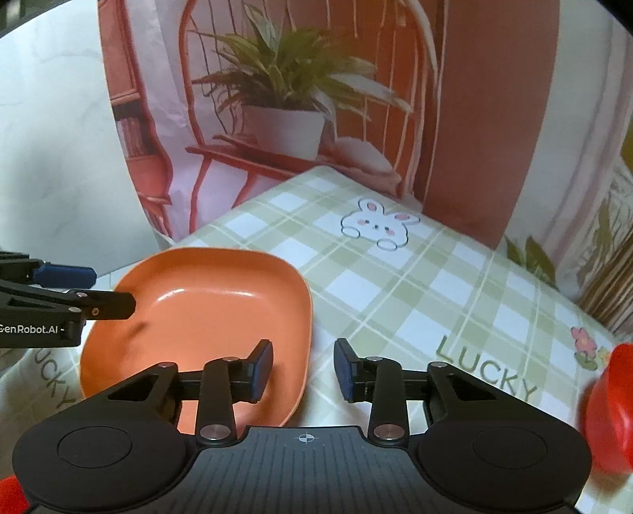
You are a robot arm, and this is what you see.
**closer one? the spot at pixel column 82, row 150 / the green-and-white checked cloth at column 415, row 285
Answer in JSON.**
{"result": "green-and-white checked cloth at column 415, row 285"}

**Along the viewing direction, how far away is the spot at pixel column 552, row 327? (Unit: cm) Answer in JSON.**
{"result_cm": 20.4}

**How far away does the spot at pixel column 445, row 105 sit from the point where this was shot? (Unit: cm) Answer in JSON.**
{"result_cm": 24.9}

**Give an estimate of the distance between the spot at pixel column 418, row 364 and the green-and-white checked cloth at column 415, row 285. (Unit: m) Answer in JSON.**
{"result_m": 0.078}

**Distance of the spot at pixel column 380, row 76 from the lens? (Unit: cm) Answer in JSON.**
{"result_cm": 26.7}

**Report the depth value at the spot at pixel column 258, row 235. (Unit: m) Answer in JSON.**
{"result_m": 0.297}

